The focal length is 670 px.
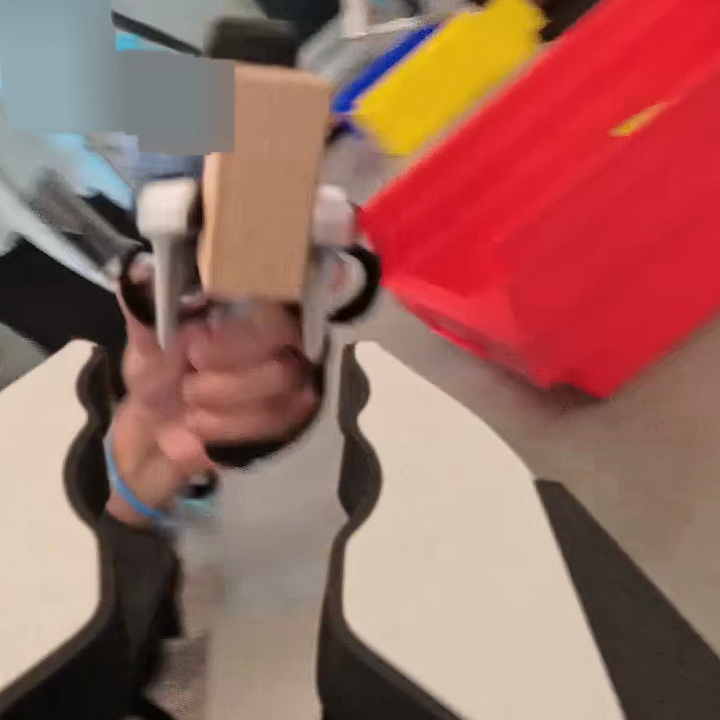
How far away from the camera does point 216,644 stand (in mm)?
372

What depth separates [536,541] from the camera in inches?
3.41

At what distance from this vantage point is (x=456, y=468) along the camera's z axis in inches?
3.85

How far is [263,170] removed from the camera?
0.618 ft

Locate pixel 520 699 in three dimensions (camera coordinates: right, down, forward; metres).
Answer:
(0.015, 0.033, 0.067)

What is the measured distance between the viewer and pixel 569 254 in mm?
319

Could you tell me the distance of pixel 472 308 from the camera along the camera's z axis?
38.5cm

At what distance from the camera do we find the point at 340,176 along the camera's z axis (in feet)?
4.920

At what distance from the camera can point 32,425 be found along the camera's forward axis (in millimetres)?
93

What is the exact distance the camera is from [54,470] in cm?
8.5
